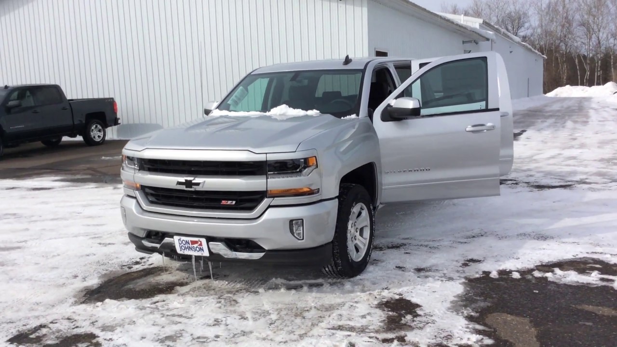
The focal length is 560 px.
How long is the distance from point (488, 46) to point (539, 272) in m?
31.4

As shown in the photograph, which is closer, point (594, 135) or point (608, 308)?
point (608, 308)

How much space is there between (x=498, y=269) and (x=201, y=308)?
8.39ft

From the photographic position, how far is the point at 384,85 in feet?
19.7

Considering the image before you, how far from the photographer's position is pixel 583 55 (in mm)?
77250

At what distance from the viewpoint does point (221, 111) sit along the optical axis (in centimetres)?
593

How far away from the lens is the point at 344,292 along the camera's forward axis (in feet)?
14.7

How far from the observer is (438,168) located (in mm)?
5414

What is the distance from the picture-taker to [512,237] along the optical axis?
5.86 m

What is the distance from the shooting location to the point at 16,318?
13.7 feet

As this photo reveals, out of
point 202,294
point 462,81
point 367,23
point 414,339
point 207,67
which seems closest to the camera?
point 414,339

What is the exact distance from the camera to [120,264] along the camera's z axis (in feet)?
17.6

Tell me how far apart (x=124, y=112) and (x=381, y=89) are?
1362 centimetres

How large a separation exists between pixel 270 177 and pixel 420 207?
150 inches

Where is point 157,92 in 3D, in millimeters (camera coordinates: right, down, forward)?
(-4583, -2456, 17172)

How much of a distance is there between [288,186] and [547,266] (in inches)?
99.3

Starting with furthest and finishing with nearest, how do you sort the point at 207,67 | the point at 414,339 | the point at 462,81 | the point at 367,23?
the point at 207,67
the point at 367,23
the point at 462,81
the point at 414,339

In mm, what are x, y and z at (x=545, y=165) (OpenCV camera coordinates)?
(4410, -157, 10508)

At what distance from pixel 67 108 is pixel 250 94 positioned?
1080cm

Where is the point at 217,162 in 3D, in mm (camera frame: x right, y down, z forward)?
(-661, -82, 4109)

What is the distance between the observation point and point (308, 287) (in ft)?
15.1

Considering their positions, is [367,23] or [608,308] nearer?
[608,308]

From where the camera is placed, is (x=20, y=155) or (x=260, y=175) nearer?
(x=260, y=175)
